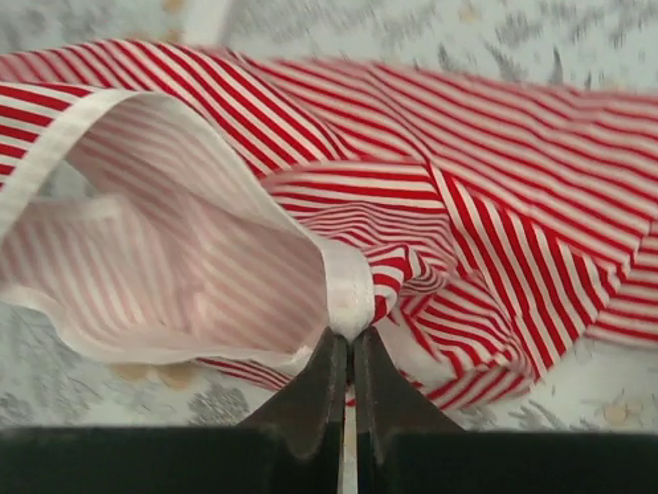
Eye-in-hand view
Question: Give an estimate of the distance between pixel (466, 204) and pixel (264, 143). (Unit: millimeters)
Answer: That's roughly 124 mm.

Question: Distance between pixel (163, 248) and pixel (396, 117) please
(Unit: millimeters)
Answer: Approximately 157 mm.

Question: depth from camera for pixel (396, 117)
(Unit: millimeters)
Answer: 320 mm, roughly.

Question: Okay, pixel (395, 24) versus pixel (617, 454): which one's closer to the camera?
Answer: Pixel (617, 454), I think.

